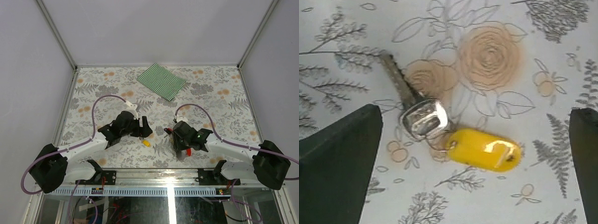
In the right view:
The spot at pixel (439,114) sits 221 millimeters from the camera.
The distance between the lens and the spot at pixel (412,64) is 212 millimeters.
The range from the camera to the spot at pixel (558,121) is 247 millimeters.
